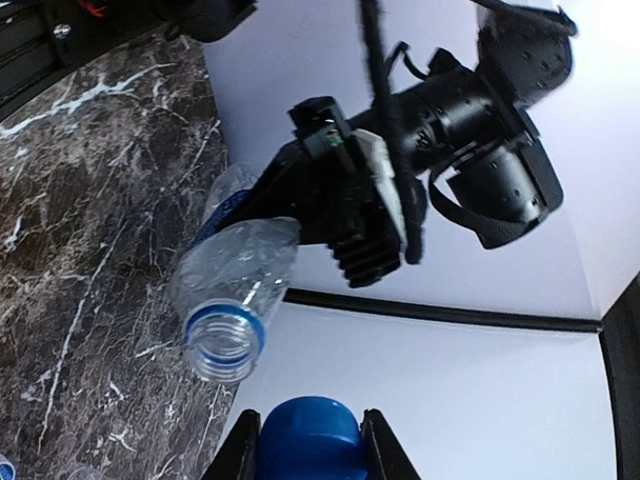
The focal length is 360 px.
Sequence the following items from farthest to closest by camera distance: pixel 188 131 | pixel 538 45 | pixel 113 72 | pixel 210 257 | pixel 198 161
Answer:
pixel 198 161 → pixel 188 131 → pixel 113 72 → pixel 538 45 → pixel 210 257

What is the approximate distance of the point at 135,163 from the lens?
0.378 meters

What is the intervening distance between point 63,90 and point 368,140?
28.5cm

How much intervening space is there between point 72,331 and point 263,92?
1.491ft

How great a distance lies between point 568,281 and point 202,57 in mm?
890

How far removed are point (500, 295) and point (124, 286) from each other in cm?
80.0

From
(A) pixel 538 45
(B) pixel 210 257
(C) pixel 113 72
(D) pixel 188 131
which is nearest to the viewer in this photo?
(B) pixel 210 257

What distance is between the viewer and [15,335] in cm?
22.8

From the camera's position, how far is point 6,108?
0.200m

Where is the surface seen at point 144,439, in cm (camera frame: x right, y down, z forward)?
(-24.7, 28.3, 41.6)

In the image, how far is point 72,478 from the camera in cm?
27.3

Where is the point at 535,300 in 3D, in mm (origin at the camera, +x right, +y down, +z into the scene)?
(545, 151, 794)

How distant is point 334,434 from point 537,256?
77.2cm

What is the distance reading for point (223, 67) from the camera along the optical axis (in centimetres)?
53.5

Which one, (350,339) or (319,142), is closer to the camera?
(319,142)

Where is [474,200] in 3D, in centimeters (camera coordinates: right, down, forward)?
(10.0, -2.6, 22.0)

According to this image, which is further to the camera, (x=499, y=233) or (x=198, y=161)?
(x=198, y=161)

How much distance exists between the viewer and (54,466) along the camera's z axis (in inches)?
9.97

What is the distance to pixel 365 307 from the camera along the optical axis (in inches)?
35.82

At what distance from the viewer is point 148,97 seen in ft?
1.245

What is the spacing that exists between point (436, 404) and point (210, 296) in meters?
0.762

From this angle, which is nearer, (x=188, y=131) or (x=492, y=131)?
(x=492, y=131)

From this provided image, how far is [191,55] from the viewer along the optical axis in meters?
0.447
